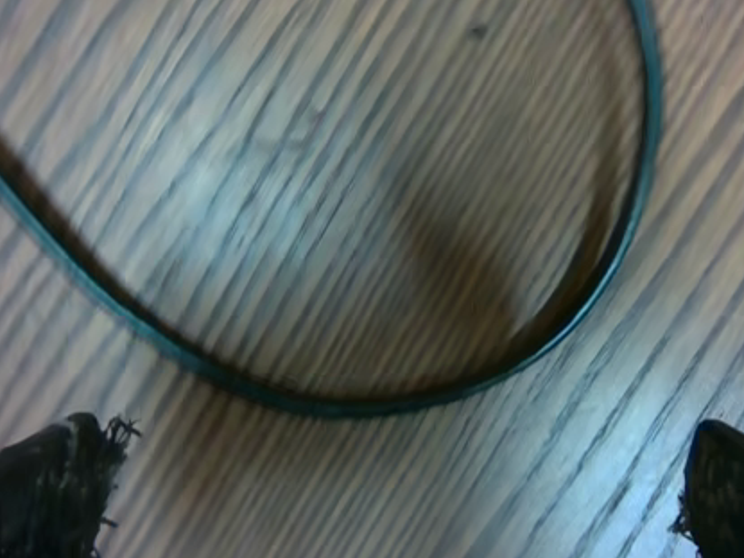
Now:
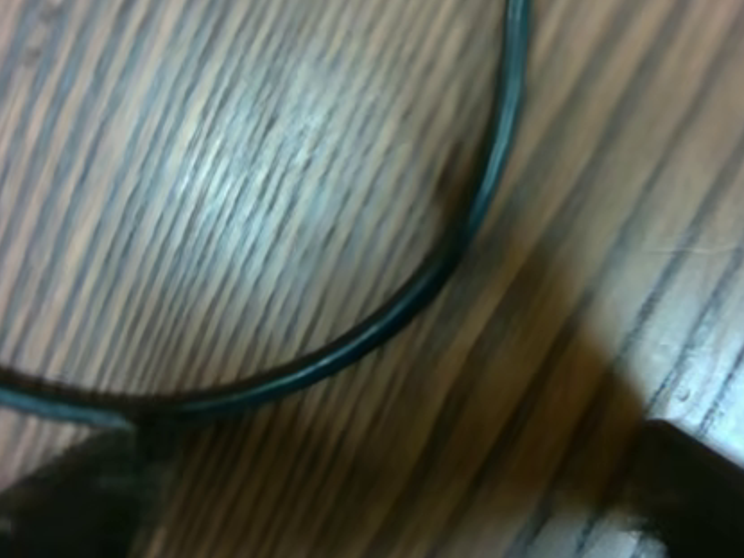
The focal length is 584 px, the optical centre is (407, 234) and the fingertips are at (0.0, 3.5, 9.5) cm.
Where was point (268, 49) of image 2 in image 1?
[466, 159]
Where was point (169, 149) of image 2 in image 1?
[388, 219]
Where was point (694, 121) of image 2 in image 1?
[739, 231]
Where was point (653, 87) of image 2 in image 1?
[716, 205]
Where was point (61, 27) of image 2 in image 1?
[321, 126]
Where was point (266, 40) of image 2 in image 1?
[465, 153]
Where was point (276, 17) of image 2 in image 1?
[473, 138]
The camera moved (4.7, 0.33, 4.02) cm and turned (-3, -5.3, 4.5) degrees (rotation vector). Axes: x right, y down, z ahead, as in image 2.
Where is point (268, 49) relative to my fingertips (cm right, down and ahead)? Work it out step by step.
Match in image 1: (466, 159)
Lens distortion: small
Corrected for the turn = (466, 159) rotated by (3, 5.3, -4.5) degrees = (514, 120)
Parallax in x = 514 - 268 = 246 px
Pixels from centre = 514 - 407 = 107 px
Depth = (focal length * move right - pixels from centre * move ahead) / parallax = (584 * 4.7 - 107 * 4.02) / 246 = (2744.8 - 430.14) / 246 = 2314.66 / 246 = 9.4 cm
Right of the camera = (x - centre x) * depth / focal length = (268 - 407) * 9.4 / 584 = -2.2 cm
Down from the camera = (y - centre y) * depth / focal length = (49 - 234) * 9.4 / 584 = -3.0 cm
Offset = (right, down, depth) - fingertips = (-2.2, -3.0, 9.4) - (0.0, 3.5, 9.5) = (-2.2, -6.5, -0.1) cm
Between the fingers? no
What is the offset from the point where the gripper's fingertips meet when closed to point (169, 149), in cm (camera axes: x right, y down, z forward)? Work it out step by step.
Match in image 1: (388, 219)
Lens distortion: small
Corrected for the turn = (388, 219) rotated by (3, 5.3, -4.5) degrees = (440, 188)
Parallax in x = 440 - 169 = 271 px
Pixels from centre = 440 - 407 = 33 px
Depth = (focal length * move right - pixels from centre * move ahead) / parallax = (584 * 4.7 - 33 * 4.02) / 271 = (2744.8 - 132.66) / 271 = 2612.14 / 271 = 9.6 cm
Right of the camera = (x - centre x) * depth / focal length = (169 - 407) * 9.6 / 584 = -3.9 cm
Down from the camera = (y - centre y) * depth / focal length = (149 - 234) * 9.6 / 584 = -1.4 cm
Offset = (right, down, depth) - fingertips = (-3.9, -1.4, 9.6) - (0.0, 3.5, 9.5) = (-3.9, -4.9, 0.1) cm
Between the fingers? no
